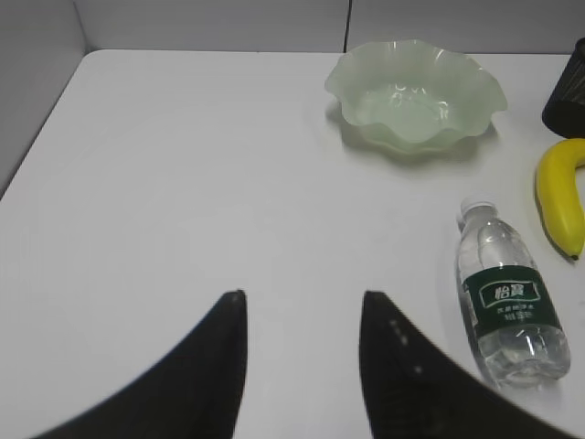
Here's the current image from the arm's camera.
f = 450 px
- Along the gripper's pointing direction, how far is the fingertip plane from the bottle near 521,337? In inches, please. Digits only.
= 7
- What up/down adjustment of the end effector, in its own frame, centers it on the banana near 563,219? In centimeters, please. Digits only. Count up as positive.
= -10
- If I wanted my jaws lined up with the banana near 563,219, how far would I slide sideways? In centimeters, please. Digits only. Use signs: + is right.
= 26
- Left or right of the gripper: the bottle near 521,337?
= right
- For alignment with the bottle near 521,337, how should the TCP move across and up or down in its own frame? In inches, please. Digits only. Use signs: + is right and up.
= (6, -5)
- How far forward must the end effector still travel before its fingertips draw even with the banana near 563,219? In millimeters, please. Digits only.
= 309
